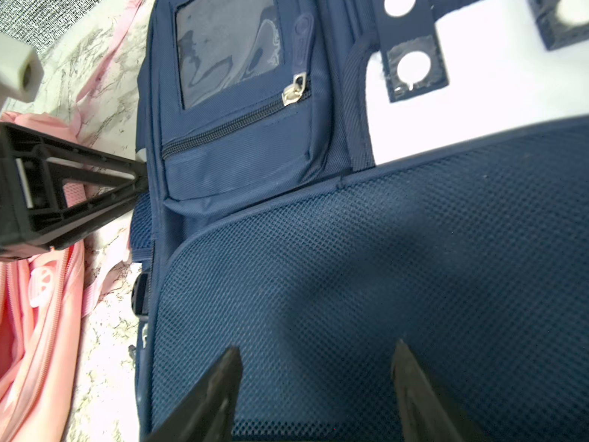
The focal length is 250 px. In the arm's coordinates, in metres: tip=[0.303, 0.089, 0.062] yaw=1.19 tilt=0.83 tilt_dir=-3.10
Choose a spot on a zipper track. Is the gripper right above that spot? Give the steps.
Zipper track: pixel (275, 105)
Where the gripper would land: (329, 360)
Gap right in the image ~ -0.030 m
Gap up in the image ~ 0.120 m
Image right, in the arm's axes = (cos(yaw), sin(yaw)) = (cos(1.19), sin(1.19)) = (0.372, 0.928)
Image up, in the arm's axes = (-sin(yaw), cos(yaw)) = (-0.928, 0.372)
Move = gap right * image right + gap up * image up = -0.030 * (0.372, 0.928) + 0.120 * (-0.928, 0.372) = (-0.123, 0.017) m
Target = tip + move = (0.303, 0.089) + (-0.123, 0.017) = (0.180, 0.106) m
Distance to move = sqrt((-0.123)**2 + 0.017**2) = 0.124 m
Lined up (within 0.02 m)? 0.124 >= 0.02, so no
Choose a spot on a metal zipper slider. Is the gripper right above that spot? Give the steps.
Metal zipper slider: pixel (303, 33)
Where the gripper would land: (329, 360)
Gap right in the image ~ -0.011 m
Gap up in the image ~ 0.155 m
Image right, in the arm's axes = (cos(yaw), sin(yaw)) = (cos(1.19), sin(1.19)) = (0.372, 0.928)
Image up, in the arm's axes = (-sin(yaw), cos(yaw)) = (-0.928, 0.372)
Move = gap right * image right + gap up * image up = -0.011 * (0.372, 0.928) + 0.155 * (-0.928, 0.372) = (-0.148, 0.047) m
Target = tip + move = (0.303, 0.089) + (-0.148, 0.047) = (0.155, 0.136) m
Distance to move = sqrt((-0.148)**2 + 0.047**2) = 0.155 m
Lined up (within 0.02 m)? 0.155 >= 0.02, so no
